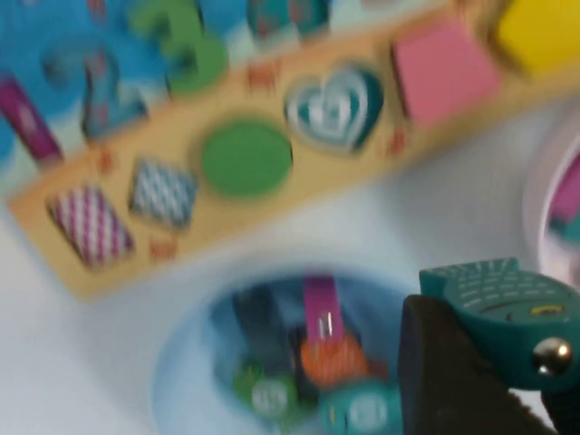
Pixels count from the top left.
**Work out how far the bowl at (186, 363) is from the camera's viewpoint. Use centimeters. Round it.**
Along the camera's viewing axis, the bowl at (186, 363) is 23 centimeters out.

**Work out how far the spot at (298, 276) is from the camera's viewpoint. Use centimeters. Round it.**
Along the camera's viewing axis, the spot at (298, 276) is 21 centimeters out.

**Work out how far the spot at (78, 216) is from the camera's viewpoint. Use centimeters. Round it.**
Along the camera's viewing axis, the spot at (78, 216) is 21 centimeters out.

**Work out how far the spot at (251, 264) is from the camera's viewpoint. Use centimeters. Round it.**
Along the camera's viewing axis, the spot at (251, 264) is 22 centimeters out.

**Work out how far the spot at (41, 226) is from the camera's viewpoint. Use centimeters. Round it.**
Along the camera's viewing axis, the spot at (41, 226) is 21 centimeters out.

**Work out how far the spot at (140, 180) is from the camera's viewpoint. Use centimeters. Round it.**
Along the camera's viewing axis, the spot at (140, 180) is 20 centimeters out.

